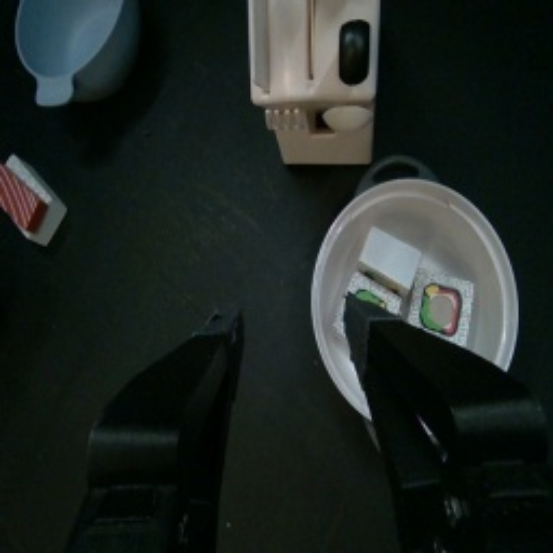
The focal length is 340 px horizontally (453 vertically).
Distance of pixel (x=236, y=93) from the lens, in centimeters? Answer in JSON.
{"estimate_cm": 34.6}

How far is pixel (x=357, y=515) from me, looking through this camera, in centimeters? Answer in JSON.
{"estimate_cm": 25.5}

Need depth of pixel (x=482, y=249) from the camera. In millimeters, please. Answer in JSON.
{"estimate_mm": 235}

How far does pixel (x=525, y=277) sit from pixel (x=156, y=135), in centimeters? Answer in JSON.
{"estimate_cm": 35.6}

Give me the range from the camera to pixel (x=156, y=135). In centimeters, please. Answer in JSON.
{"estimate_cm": 36.3}

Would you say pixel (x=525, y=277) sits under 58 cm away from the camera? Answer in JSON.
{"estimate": true}

